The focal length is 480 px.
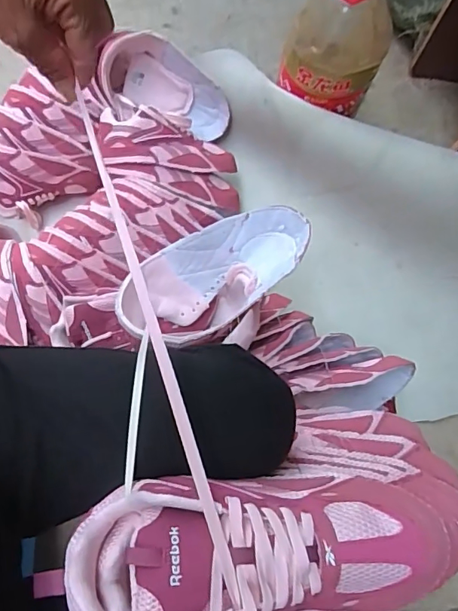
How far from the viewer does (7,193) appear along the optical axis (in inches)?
31.94

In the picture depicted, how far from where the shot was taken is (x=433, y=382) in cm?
91.2

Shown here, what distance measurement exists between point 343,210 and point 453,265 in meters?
0.209

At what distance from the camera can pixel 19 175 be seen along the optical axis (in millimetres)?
814

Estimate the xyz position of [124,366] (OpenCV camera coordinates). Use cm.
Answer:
(-8.7, 5.2, 36.4)

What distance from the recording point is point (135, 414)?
34.2cm

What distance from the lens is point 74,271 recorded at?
73.0cm

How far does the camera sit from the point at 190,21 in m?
1.169

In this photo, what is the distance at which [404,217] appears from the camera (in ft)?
2.923

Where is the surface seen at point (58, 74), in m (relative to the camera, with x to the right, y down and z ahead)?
(-0.122, -0.152, 0.333)

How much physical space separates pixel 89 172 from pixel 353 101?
18.76 inches

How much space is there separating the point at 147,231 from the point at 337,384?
38.6cm

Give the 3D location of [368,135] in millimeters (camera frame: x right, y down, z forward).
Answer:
(208, -259, 855)

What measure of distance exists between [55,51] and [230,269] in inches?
13.32

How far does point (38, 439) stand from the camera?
1.034 feet

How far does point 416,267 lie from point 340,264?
12.9cm

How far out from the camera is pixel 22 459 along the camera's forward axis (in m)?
0.305

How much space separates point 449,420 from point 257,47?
0.883 m
